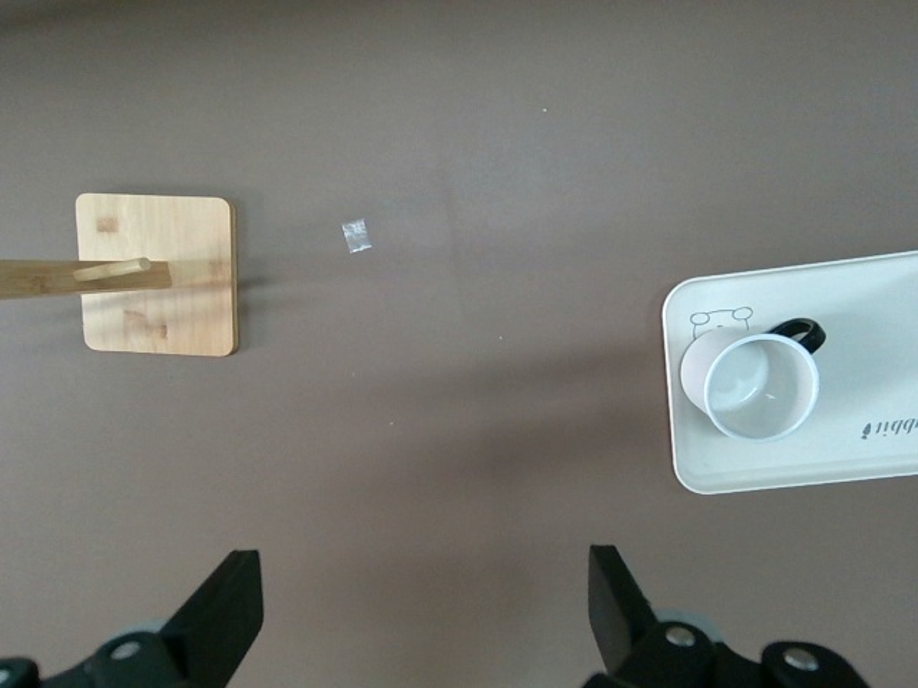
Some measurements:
The separation between the fingertips and the small pale scrap measures 43.6 centimeters.
